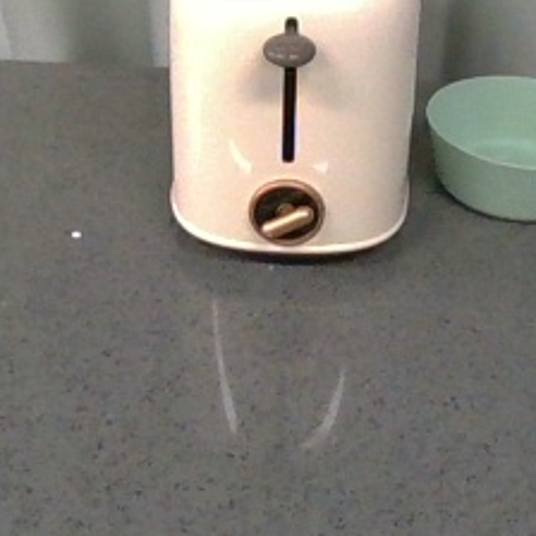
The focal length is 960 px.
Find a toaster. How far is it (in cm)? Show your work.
Location: (290, 63)
Edges: (171, 64), (415, 64)
Size in pixels = 415 - 171 = 244 px
Actual size ≈ 12.3 cm
Depth = focal length · actual size / size in pixels = 960 · 12.3 / 244 = 48.4 cm
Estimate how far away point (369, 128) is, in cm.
48.2
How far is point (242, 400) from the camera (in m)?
0.444
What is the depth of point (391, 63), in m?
0.471
